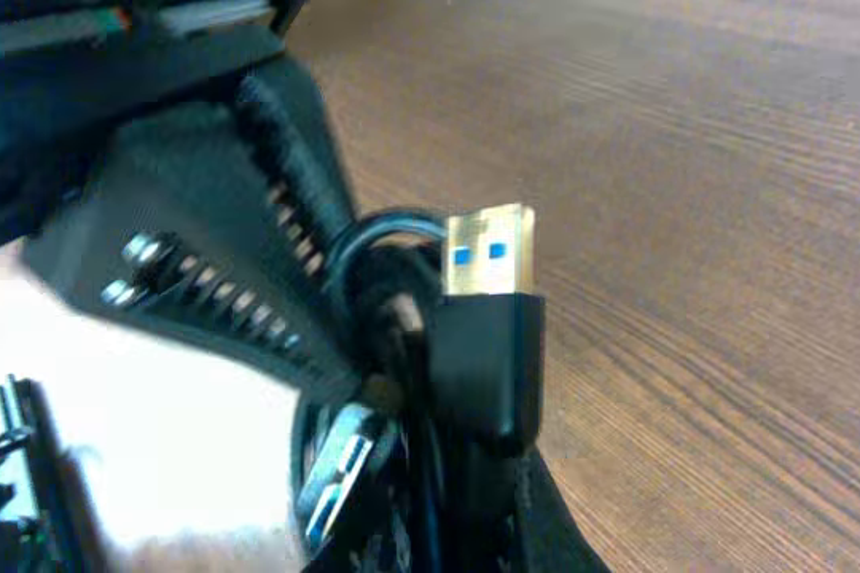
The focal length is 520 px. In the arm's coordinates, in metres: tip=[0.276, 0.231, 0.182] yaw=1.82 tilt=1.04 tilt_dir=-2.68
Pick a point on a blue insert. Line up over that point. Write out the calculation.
Blue insert: pixel (494, 252)
Where the gripper would land: (597, 564)
Error right in the image ~ 0.014 m, ignoring height (the point only appears left of the landing spot because of the viewpoint)
Error up in the image ~ 0.031 m
Image right, in the arm's axes = (cos(yaw), sin(yaw)) = (cos(1.82), sin(1.82)) = (-0.247, 0.969)
Image up, in the arm's axes = (-sin(yaw), cos(yaw)) = (-0.969, -0.247)
Move = error right * image right + error up * image up = 0.014 * (-0.247, 0.969) + 0.031 * (-0.969, -0.247) = (-0.033, 0.006) m
Goal = tip + move = (0.276, 0.231) + (-0.033, 0.006) = (0.243, 0.237) m
Length of the move = sqrt((-0.033)**2 + 0.006**2) = 0.034 m
Already lined up (within 0.02 m)? 0.034 >= 0.02, so no
